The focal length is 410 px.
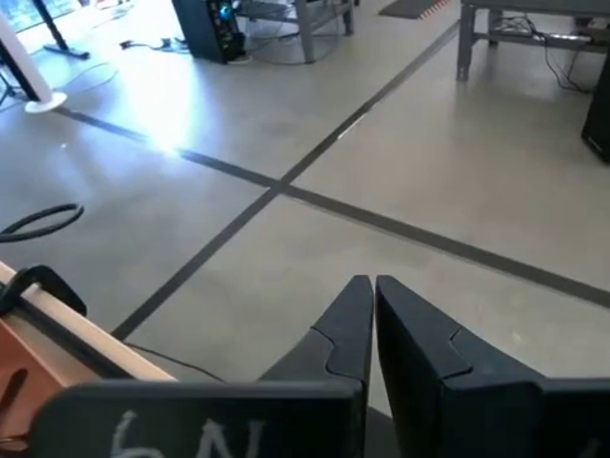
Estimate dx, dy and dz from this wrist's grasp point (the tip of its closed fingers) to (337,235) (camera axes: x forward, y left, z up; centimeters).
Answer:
(170.6, -12.5, -1.2)

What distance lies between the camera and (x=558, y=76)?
96.11 inches

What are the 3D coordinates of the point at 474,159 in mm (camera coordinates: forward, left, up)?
(2030, -860, 351)

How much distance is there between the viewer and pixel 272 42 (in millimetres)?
3591

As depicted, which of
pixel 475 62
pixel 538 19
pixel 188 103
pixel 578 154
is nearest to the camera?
pixel 578 154

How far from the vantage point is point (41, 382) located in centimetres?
52.9

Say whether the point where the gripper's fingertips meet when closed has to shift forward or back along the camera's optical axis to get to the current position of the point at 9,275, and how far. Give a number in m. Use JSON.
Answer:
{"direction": "forward", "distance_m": 0.569}

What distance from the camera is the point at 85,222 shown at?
2223mm

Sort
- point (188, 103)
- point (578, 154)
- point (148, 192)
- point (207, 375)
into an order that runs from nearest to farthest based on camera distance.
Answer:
point (207, 375) < point (578, 154) < point (148, 192) < point (188, 103)

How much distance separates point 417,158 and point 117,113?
2202mm

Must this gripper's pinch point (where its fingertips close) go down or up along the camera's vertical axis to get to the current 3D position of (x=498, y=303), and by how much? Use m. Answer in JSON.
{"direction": "down", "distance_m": 0.248}

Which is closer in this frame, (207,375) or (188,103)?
(207,375)

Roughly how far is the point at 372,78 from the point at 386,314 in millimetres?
2986

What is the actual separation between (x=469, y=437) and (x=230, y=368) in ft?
4.91

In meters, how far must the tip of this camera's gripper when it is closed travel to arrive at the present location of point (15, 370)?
0.60

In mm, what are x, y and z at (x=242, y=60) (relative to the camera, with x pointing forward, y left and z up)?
(3428, 506, 1377)

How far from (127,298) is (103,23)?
4.05m

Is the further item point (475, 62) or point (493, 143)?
point (475, 62)

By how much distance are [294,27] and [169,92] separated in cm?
122.7

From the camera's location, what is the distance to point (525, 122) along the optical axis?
2172mm

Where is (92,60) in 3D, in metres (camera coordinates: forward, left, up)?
(4.000, 1.967, 1.567)

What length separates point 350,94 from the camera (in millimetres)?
2728

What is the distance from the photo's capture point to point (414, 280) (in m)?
1.57

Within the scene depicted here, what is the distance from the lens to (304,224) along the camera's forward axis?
75.04 inches

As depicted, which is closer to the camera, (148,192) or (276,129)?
(148,192)

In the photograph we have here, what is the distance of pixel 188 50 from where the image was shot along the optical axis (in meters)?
3.78

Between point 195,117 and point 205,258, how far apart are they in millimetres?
1346
